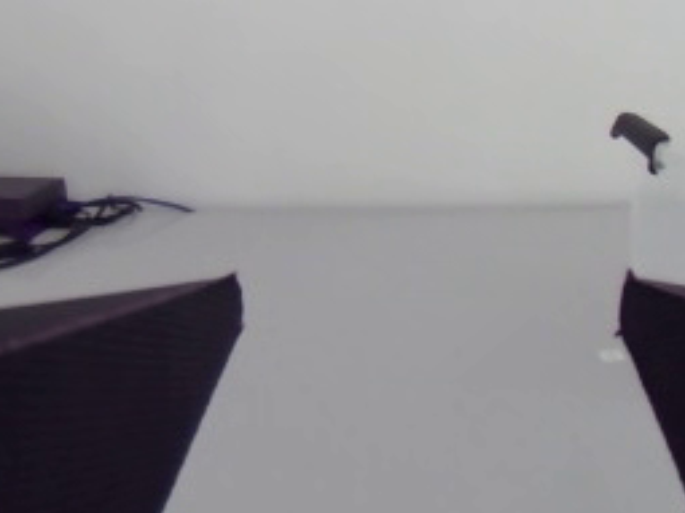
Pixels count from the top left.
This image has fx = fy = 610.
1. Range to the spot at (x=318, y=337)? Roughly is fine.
51 cm.
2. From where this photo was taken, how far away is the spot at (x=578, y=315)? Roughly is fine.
50 cm.
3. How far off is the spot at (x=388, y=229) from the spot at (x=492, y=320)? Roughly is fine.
25 cm.
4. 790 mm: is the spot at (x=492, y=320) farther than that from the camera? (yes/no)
No.
